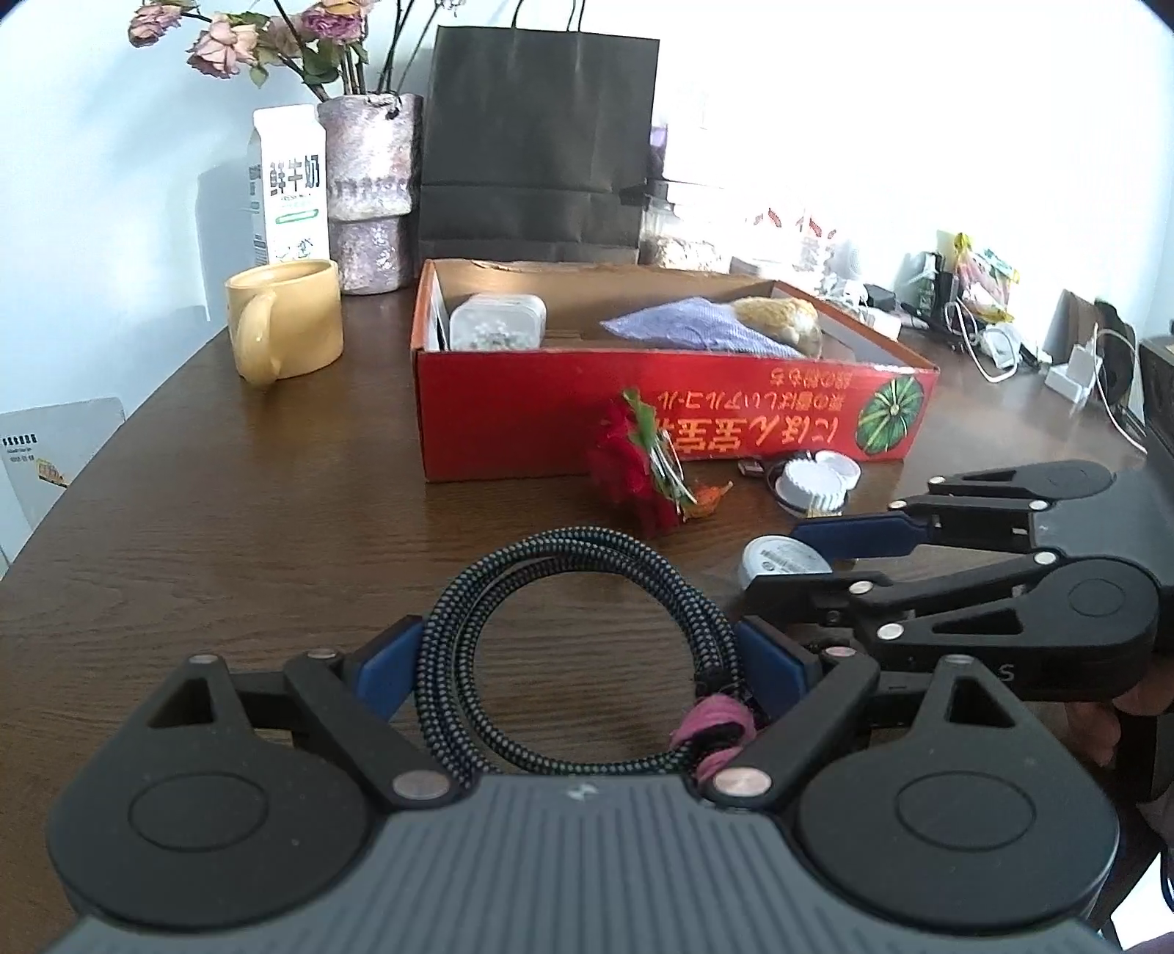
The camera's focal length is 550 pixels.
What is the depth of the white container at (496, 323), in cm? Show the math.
True size ≈ 6.8 cm
Edges: (449, 322), (545, 322)
Size in pixels = 545 - 449 = 96 px
Distance = focal length · true size / size in pixels = 550 · 6.8 / 96 = 39.0 cm
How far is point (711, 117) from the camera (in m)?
0.508
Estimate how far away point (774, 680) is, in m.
0.115
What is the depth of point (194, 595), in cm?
19.1
